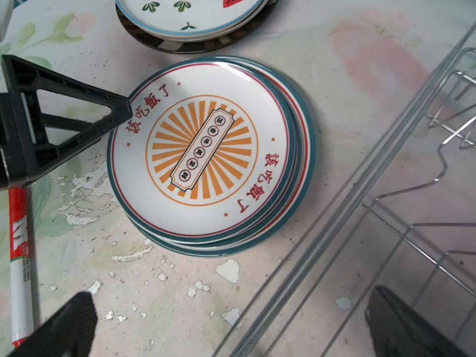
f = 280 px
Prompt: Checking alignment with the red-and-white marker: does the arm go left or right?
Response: left

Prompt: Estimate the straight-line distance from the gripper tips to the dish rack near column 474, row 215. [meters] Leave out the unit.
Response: 0.277

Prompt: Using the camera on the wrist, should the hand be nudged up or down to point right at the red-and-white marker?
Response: down

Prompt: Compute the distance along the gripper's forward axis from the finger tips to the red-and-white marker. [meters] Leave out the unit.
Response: 0.094

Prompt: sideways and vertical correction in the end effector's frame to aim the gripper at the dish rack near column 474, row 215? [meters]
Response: right: 0.227, down: 0.082

